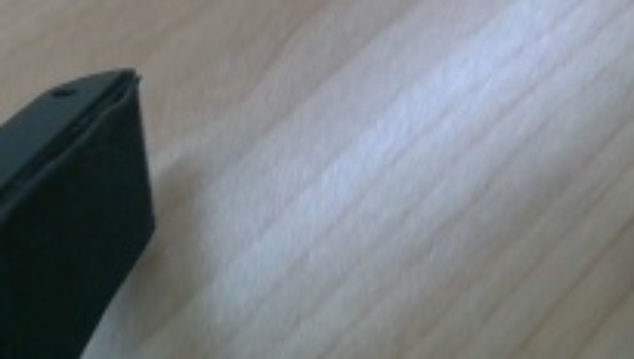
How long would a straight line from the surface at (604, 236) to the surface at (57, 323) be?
80 mm
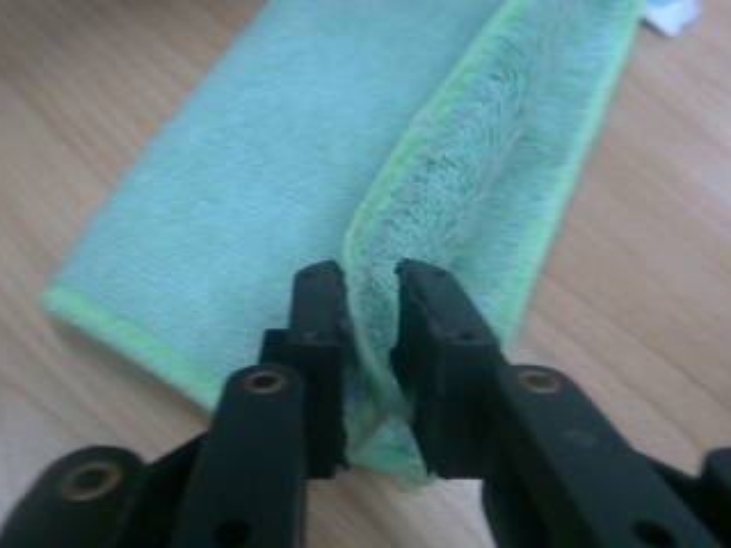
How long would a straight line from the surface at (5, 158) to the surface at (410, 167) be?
134 mm
